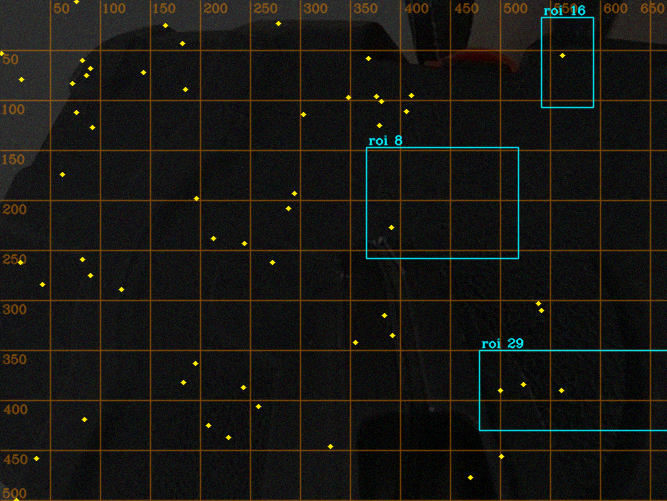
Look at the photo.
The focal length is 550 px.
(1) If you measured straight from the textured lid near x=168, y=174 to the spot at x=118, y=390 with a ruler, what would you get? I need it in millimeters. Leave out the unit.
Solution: 53
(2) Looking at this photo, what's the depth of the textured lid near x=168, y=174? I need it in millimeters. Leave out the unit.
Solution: 138
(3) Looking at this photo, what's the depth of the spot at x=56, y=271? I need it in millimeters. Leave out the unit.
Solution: 145
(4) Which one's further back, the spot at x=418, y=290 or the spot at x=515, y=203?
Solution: spot at x=515, y=203
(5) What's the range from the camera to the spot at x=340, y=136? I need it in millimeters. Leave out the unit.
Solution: 122
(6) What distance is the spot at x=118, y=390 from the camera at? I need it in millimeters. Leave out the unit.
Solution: 123
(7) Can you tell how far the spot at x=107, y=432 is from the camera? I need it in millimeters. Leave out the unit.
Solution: 122
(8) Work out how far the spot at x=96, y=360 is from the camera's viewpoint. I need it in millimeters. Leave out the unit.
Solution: 128
